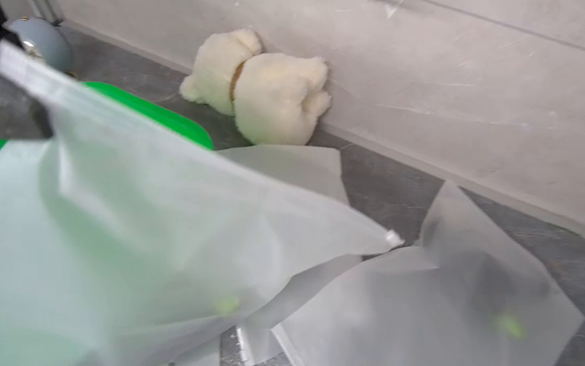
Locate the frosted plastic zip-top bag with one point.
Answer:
(133, 243)

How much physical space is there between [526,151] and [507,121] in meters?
0.057

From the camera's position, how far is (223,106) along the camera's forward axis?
1.933ft

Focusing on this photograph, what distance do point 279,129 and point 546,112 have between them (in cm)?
36.6

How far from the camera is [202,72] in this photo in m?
0.587

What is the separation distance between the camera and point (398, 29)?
0.465 metres

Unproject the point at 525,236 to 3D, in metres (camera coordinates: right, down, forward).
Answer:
(0.356, 0.077, 0.477)

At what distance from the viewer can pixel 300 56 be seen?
57.5cm

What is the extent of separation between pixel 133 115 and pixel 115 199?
5.1 cm

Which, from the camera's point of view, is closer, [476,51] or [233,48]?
[476,51]

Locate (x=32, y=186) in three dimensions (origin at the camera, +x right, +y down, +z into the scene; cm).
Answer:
(-11.4, 0.2, 16.3)

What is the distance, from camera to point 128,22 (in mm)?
737

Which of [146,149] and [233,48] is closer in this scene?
[146,149]

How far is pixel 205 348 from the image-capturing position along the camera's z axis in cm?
39.1

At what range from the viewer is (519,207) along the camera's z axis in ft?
1.687

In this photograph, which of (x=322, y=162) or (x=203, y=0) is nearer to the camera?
(x=322, y=162)

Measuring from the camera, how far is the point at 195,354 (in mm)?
387

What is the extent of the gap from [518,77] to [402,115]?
0.170 meters
